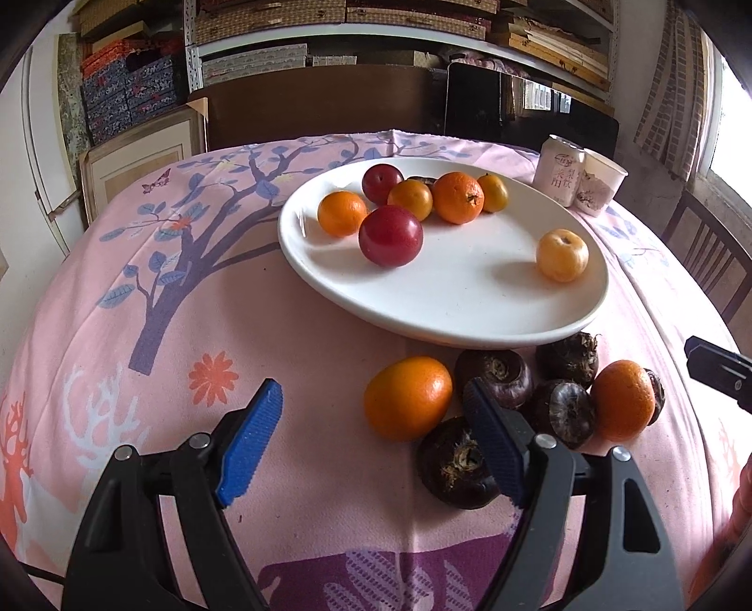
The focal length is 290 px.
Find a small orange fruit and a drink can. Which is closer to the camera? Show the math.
Small orange fruit: at (408, 397), depth: about 10.6 cm
Drink can: at (562, 160), depth: about 26.7 cm
Compare the depths: 10.6 < 26.7
Closer to the camera: small orange fruit
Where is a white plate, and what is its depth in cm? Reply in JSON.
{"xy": [473, 289], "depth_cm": 18.1}
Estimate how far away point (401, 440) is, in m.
0.110
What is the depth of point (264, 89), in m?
0.737
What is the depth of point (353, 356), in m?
0.154
